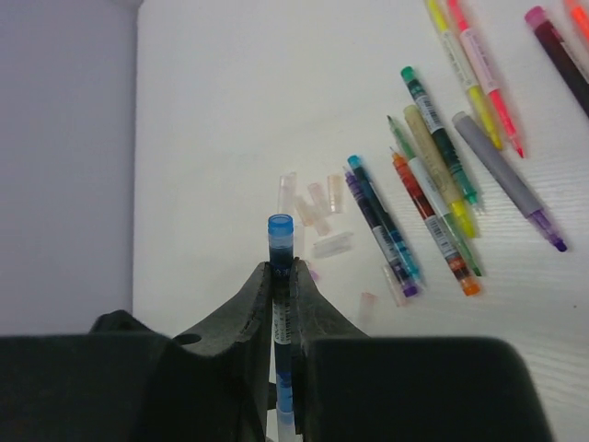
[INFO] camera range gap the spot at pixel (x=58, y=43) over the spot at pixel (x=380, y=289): 39.1 centimetres
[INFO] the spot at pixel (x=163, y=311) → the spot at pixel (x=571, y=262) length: 56.9 centimetres
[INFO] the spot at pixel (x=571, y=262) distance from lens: 19.4 centimetres
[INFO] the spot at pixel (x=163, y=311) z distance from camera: 60.6 centimetres
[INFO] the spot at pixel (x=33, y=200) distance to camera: 64.4 centimetres
